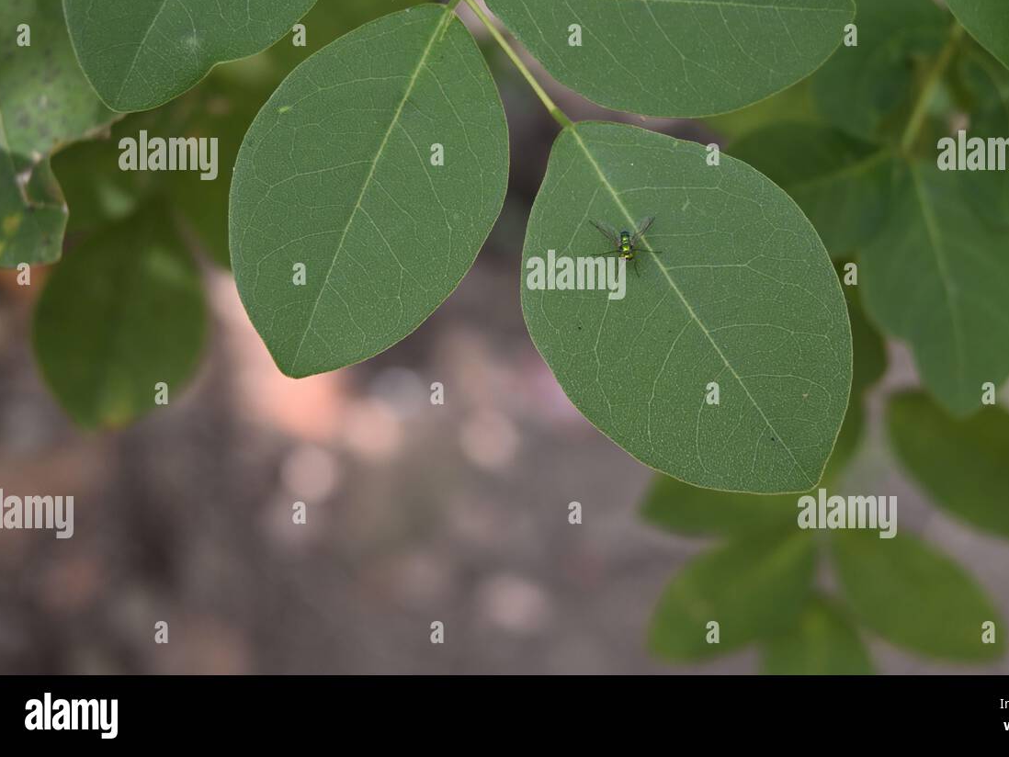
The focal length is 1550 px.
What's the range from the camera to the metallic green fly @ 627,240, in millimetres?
171 mm
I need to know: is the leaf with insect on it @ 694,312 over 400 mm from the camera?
no
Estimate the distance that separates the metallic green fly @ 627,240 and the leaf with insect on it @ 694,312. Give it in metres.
0.011 m
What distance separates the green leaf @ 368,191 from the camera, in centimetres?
17.0 cm
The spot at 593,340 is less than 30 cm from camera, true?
yes
